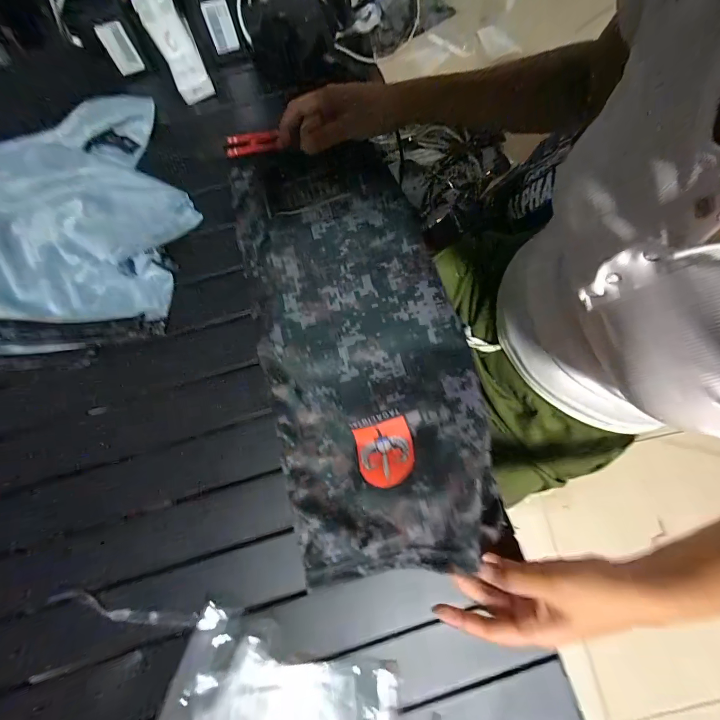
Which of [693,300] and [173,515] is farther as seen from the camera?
[173,515]

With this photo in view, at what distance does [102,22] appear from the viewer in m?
0.388

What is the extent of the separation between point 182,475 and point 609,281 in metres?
0.408

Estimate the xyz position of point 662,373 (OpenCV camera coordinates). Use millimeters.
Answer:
(186, 9, 204)

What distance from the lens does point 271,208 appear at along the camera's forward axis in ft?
1.304

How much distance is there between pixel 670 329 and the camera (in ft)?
0.638

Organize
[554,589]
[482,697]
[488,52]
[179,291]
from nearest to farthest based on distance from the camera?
1. [554,589]
2. [482,697]
3. [179,291]
4. [488,52]

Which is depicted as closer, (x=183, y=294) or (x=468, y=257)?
(x=183, y=294)

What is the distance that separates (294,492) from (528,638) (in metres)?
0.220

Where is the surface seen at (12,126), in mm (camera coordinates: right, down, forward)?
(-560, -375, 535)

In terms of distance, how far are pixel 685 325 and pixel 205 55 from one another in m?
0.598

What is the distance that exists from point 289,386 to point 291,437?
0.053 meters

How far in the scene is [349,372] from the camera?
0.351 meters

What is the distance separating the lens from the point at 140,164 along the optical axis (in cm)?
41.3

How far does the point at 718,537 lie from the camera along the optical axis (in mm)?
268

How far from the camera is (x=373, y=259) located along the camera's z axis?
1.231 feet

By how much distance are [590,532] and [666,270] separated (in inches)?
31.16

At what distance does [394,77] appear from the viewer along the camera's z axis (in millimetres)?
995

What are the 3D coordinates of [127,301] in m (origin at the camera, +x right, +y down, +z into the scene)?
(-0.264, -0.066, 0.377)

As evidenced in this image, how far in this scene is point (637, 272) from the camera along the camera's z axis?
20.1 centimetres

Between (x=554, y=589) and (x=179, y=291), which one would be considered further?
(x=179, y=291)

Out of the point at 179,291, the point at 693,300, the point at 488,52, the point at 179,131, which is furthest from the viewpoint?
the point at 488,52

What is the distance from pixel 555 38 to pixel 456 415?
4.686ft
